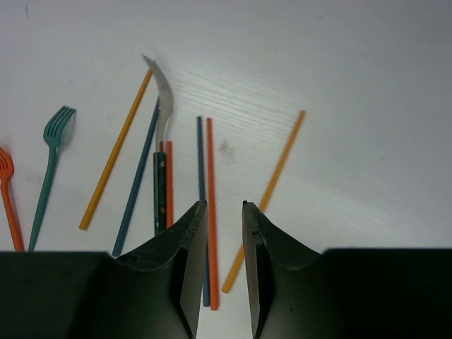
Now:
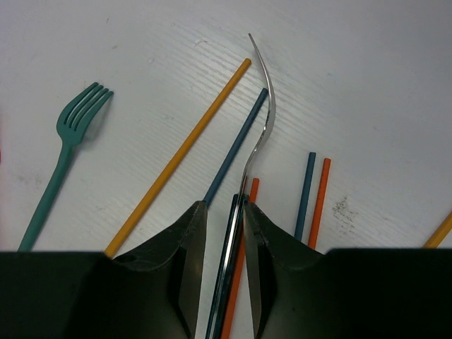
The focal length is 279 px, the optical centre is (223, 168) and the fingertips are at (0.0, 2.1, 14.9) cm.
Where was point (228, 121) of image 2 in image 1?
[146, 111]
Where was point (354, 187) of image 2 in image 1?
[229, 132]
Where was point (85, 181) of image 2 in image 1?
[67, 170]
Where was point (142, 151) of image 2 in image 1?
[98, 142]
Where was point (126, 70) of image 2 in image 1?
[80, 94]
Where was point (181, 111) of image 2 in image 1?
[117, 112]
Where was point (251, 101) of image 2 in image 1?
[156, 95]
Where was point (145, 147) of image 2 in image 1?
[100, 140]
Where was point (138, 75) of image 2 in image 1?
[88, 96]
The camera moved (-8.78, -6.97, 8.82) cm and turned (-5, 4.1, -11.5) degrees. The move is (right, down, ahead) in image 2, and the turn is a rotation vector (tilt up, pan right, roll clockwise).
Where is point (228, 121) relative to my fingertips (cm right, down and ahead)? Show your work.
Match in image 1: (146, 111)
Lens distortion: small
Corrected for the turn = (146, 111) rotated by (5, -4.1, 11.5) degrees = (138, 67)
Parallax in x = 138 − 228 = -90 px
Pixels from centre = 138 − 223 = -85 px
Depth = (focal length × move right − pixels from centre × move ahead) / parallax = (279 × (-8.78) − (-85) × 8.82) / (-90) = (-2449.62 − (-749.7)) / (-90) = -1699.92 / (-90) = 18.9 cm
Right of the camera = (x − centre x) × depth / focal length = (228 − 223) × 18.9 / 279 = 0.3 cm
Down from the camera = (y − centre y) × depth / focal length = (121 − 168) × 18.9 / 279 = -3.2 cm
Offset = (right, down, depth) − fingertips = (0.3, -3.2, 18.9) − (0.0, 2.1, 14.9) = (0.3, -5.3, 4.0) cm
Is that point where the fingertips would close? no
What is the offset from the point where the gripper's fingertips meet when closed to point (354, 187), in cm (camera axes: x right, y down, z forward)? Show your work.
Match in image 1: (229, 132)
Lens distortion: small
Corrected for the turn = (229, 132) rotated by (5, -4.1, 11.5) degrees = (219, 107)
Parallax in x = 219 − 354 = -135 px
Pixels from centre = 219 − 223 = -4 px
Depth = (focal length × move right − pixels from centre × move ahead) / parallax = (279 × (-8.78) − (-4) × 8.82) / (-135) = (-2449.62 − (-35.28)) / (-135) = -2414.34 / (-135) = 17.9 cm
Right of the camera = (x − centre x) × depth / focal length = (354 − 223) × 17.9 / 279 = 8.4 cm
Down from the camera = (y − centre y) × depth / focal length = (187 − 168) × 17.9 / 279 = 1.2 cm
Offset = (right, down, depth) − fingertips = (8.4, 1.2, 17.9) − (0.0, 2.1, 14.9) = (8.4, -0.9, 3.0) cm
Is that point where the fingertips would close? no
